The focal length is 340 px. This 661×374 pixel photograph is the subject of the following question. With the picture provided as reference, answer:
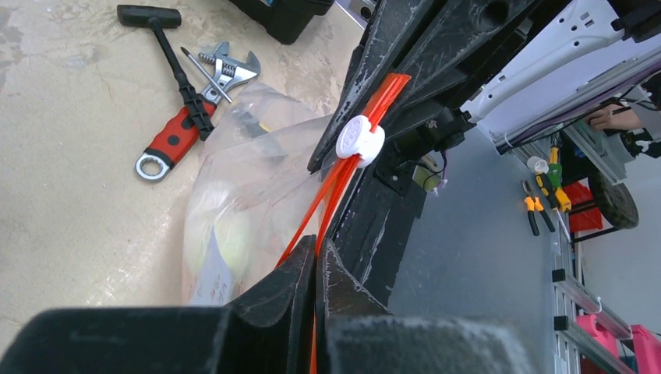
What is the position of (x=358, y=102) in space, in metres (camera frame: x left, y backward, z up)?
(-0.009, -0.119, 0.030)

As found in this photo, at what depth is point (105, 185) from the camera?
0.34 meters

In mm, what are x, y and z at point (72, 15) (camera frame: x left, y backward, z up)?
(307, -390, 202)

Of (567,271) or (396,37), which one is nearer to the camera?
(396,37)

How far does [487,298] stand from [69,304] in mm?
595

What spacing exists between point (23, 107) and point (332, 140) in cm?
37.2

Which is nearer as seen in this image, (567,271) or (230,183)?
(230,183)

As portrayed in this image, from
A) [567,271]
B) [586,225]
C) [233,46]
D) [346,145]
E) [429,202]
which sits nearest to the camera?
[346,145]

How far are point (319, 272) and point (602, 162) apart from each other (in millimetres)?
1461

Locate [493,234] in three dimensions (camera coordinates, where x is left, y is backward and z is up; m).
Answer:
(-0.324, -0.681, -0.094)

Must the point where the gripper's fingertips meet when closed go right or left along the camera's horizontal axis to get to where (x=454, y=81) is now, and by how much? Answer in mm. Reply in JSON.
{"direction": "right", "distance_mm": 59}

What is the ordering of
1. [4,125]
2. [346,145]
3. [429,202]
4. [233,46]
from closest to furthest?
1. [346,145]
2. [4,125]
3. [233,46]
4. [429,202]

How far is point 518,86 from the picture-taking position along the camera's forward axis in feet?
1.54

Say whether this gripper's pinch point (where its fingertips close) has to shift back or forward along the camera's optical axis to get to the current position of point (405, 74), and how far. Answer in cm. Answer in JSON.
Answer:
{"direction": "back", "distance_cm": 3.3}

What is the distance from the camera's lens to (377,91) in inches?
4.66

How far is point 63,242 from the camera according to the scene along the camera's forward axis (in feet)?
1.00

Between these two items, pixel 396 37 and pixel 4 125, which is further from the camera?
pixel 4 125

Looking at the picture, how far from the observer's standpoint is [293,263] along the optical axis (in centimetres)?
10.8

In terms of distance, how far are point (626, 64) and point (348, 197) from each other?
1.909ft

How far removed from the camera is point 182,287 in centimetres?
34.3

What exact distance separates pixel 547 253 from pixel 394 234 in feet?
1.56

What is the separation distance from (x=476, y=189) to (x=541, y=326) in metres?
0.29

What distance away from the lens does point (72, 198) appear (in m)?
0.32

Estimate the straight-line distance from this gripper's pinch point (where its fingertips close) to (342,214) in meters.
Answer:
0.35

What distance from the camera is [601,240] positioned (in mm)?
2329

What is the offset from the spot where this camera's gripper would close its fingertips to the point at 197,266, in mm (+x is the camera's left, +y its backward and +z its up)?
(135, -198, -57)

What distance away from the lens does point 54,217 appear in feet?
1.01
